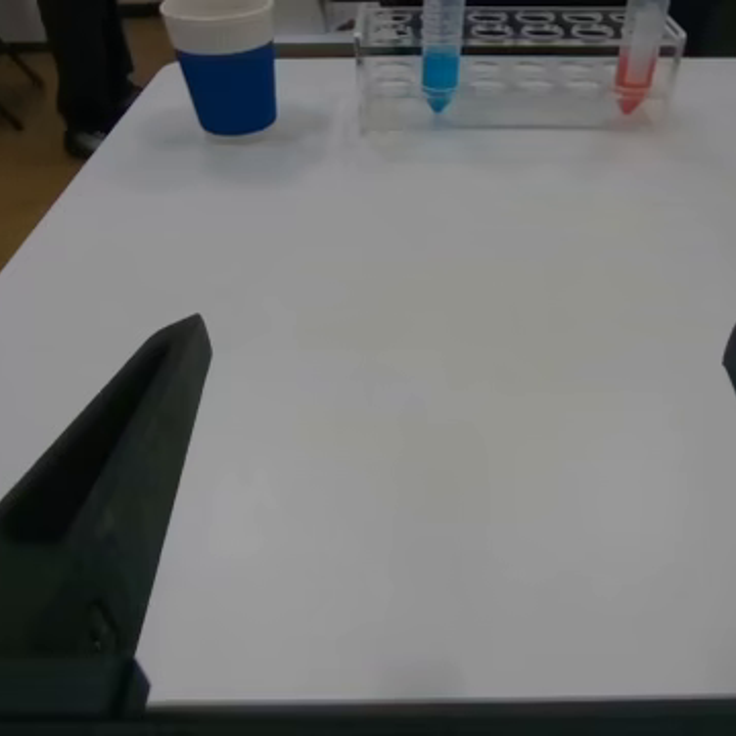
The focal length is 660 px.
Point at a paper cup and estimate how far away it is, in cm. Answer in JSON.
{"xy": [219, 29], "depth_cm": 43.5}
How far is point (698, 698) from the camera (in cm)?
21.1
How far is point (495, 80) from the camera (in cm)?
49.2
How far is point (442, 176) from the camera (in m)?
0.460
